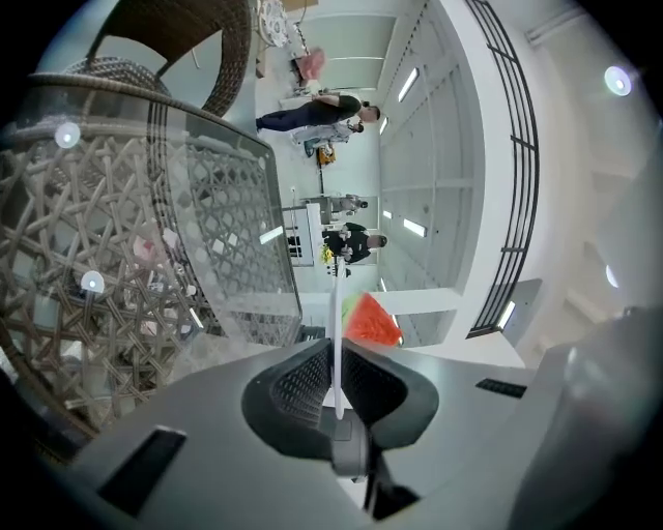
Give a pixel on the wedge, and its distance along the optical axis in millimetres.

(x=369, y=321), 125 mm

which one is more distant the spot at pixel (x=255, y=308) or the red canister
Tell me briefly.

I can't answer that: there isn't a red canister in the photo.

